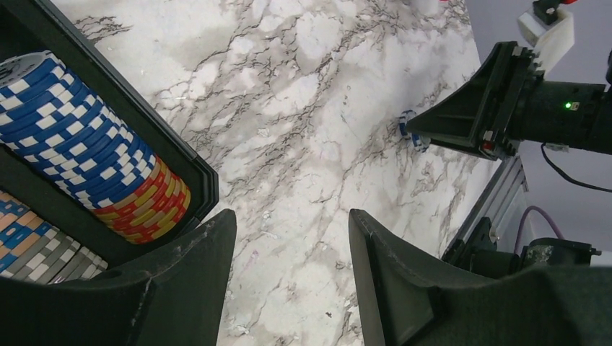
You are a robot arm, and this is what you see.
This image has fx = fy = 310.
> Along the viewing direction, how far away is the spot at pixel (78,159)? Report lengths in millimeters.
127 mm
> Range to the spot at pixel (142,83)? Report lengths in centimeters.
20.3 cm
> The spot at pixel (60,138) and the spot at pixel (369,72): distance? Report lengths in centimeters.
30.7 cm
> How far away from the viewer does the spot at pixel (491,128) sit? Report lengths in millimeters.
290 mm
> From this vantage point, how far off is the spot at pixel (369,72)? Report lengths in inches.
14.1 in
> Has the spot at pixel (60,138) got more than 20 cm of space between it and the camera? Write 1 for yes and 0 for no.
0
